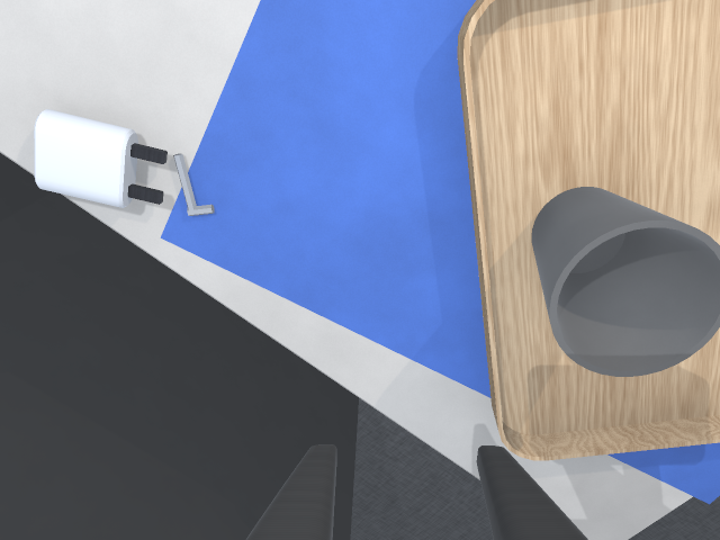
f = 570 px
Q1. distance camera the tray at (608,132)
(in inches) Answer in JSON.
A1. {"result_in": 11.2}

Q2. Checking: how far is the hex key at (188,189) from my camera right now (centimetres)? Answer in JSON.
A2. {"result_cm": 30.3}

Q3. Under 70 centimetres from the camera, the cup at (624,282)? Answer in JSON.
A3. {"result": true}

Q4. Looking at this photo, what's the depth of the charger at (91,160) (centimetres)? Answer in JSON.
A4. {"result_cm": 28.3}

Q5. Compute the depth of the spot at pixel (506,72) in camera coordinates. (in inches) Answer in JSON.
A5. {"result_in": 10.8}

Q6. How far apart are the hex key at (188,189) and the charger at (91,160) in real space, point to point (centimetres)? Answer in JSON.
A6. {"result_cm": 4.8}

